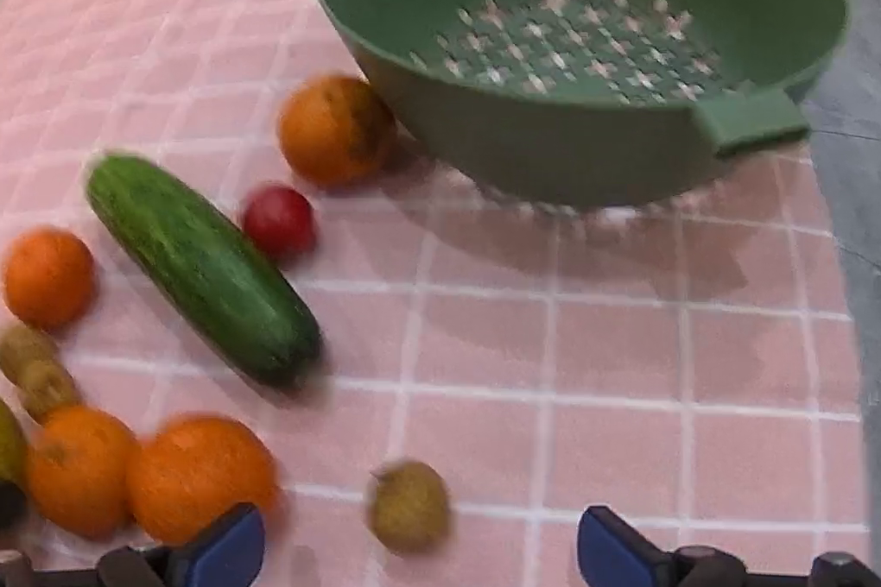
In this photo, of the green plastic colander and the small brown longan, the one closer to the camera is the small brown longan.
